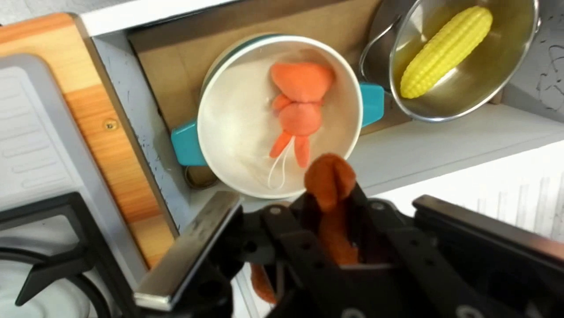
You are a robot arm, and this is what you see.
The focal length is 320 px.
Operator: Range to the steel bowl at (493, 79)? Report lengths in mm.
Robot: 279mm
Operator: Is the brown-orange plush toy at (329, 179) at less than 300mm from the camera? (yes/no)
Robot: Yes
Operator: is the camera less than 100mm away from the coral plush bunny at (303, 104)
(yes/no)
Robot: No
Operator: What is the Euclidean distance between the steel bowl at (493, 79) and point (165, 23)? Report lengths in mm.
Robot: 276mm
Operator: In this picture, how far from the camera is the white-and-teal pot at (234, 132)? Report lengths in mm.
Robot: 280mm
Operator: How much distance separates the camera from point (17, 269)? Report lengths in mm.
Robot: 189mm
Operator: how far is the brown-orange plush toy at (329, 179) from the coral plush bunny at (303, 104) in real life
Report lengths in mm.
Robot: 124mm
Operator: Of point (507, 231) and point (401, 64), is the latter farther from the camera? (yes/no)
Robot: Yes
